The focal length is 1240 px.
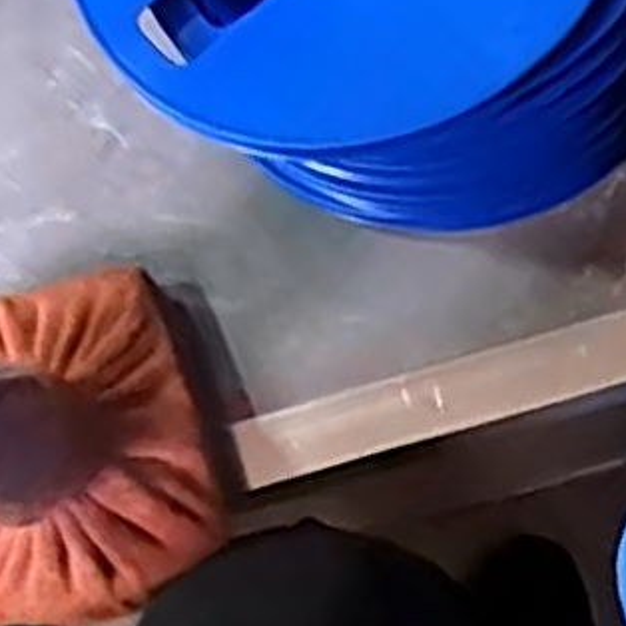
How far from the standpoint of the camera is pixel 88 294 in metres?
0.45

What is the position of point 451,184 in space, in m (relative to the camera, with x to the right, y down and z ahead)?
(0.044, -0.041, 0.388)

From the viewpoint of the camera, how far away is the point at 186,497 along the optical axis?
424 mm

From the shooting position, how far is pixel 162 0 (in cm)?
38.4

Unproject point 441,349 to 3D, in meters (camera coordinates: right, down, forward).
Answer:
(0.046, 0.013, 0.441)

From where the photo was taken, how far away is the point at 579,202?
438 millimetres

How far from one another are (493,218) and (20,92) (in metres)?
0.20

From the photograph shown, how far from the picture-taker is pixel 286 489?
0.45 meters

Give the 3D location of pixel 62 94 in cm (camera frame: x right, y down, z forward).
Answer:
(-9.7, -8.6, 49.5)

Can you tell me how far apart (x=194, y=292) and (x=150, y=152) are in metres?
0.06

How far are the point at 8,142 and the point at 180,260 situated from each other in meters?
0.09

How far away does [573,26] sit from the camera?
34.4 centimetres

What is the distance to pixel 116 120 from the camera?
492 mm

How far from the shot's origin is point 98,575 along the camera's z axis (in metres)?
0.42

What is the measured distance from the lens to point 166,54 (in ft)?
1.24
